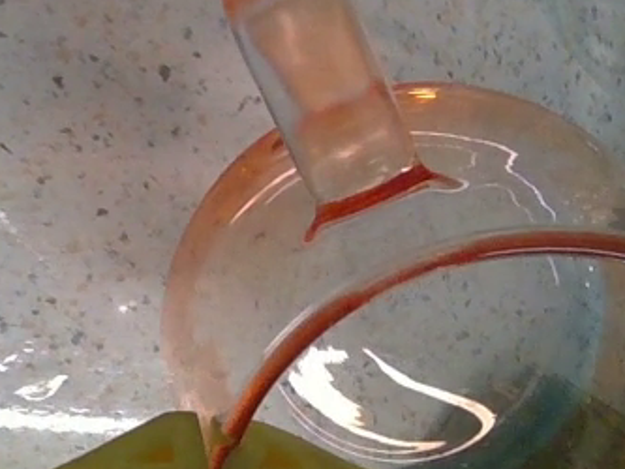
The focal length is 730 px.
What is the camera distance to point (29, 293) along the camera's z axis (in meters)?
0.182

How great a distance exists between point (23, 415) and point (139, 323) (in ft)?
0.130

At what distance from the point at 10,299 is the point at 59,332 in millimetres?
17

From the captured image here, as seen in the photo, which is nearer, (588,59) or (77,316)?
(77,316)

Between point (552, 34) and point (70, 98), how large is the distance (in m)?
0.163

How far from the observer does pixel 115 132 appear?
0.182m

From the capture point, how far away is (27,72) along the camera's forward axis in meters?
0.167

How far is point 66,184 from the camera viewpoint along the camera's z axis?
179mm

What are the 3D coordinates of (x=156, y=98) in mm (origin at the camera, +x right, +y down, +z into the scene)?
(-41, -36, 186)

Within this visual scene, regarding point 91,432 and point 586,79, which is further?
point 586,79

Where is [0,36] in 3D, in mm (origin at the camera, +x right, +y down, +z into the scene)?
(-73, -47, 161)

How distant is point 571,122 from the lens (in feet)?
0.868

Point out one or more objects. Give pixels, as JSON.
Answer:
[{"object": "orange glass mug", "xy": [327, 90]}]

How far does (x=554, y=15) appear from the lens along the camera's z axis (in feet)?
0.822

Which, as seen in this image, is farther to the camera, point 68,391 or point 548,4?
point 548,4

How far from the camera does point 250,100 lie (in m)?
0.201

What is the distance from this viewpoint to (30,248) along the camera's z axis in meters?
0.179
